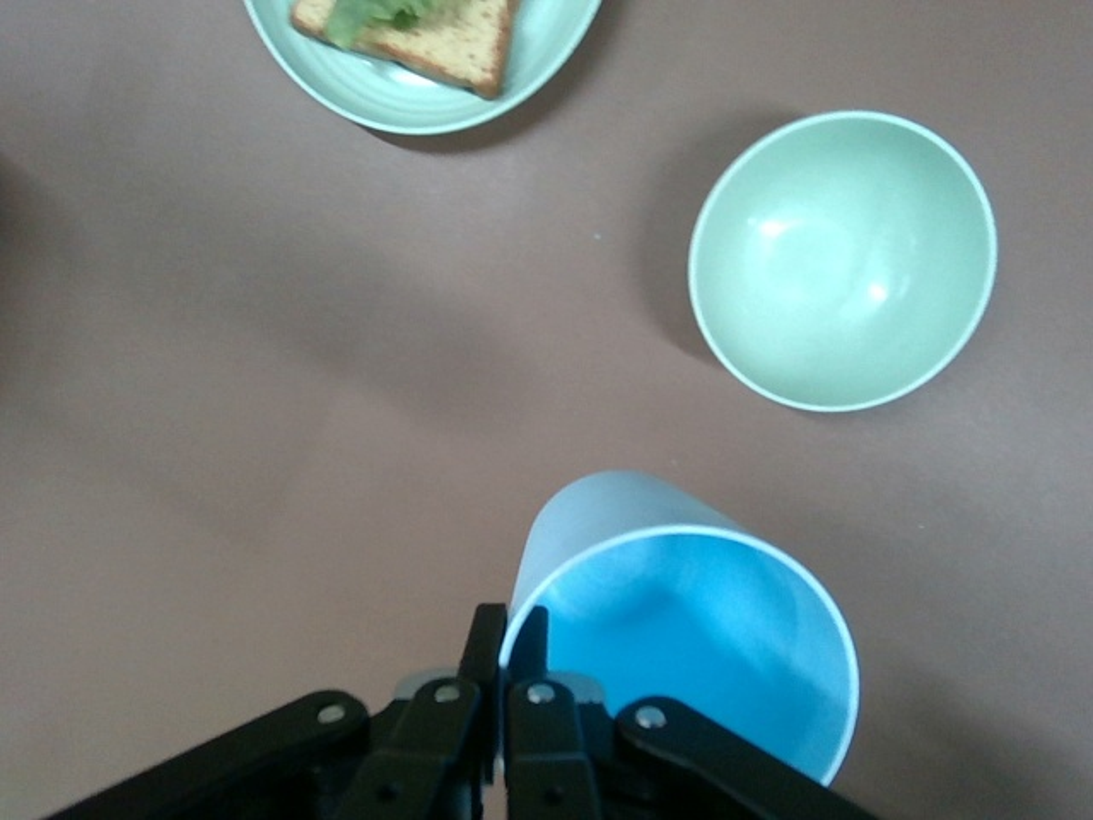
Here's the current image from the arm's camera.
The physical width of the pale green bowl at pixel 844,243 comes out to 5.2 in.
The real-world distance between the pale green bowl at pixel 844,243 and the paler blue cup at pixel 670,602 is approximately 8.7 in.
